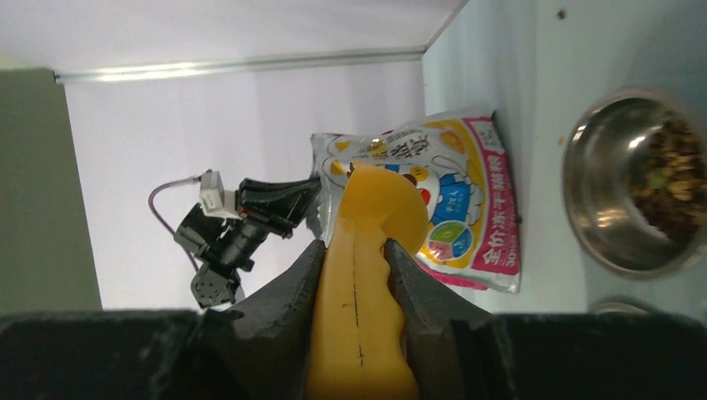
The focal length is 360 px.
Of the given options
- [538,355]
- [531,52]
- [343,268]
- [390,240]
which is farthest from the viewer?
[531,52]

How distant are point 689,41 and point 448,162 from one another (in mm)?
241

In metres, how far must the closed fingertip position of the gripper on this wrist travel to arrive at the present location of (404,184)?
0.050

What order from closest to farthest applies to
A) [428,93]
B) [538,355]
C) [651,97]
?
[538,355]
[651,97]
[428,93]

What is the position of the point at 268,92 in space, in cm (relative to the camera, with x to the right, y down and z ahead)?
(-23.4, -29.0, 95.6)

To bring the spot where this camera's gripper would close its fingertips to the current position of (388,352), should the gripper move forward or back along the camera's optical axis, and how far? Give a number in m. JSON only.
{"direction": "back", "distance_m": 0.078}

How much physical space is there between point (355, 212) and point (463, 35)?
0.609 metres

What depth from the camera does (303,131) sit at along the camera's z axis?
3.201 ft

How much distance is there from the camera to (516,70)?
1.563 feet

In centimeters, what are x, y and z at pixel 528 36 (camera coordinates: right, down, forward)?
(21.3, -20.4, 44.1)

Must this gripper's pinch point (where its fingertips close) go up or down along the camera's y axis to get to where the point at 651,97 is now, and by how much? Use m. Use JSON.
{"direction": "up", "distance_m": 0.083}

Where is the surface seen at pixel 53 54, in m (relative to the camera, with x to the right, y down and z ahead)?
(-0.670, -0.323, 0.785)

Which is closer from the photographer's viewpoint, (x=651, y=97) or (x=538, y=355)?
(x=538, y=355)

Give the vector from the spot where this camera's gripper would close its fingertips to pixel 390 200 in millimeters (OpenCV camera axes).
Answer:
(17, -18, 23)

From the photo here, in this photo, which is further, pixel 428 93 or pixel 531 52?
pixel 428 93

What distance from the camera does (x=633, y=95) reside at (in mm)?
238

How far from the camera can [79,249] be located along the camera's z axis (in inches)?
37.70

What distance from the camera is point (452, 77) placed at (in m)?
0.727

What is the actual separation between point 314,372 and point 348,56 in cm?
97.9

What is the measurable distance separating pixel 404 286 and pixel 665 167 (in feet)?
0.846

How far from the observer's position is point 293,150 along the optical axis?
0.978 metres

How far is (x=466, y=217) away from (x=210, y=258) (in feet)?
1.311

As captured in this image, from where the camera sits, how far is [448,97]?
76.0 centimetres

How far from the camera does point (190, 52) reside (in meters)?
0.845

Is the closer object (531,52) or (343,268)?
(343,268)

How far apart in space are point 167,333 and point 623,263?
310 mm

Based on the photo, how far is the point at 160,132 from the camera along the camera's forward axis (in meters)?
0.942
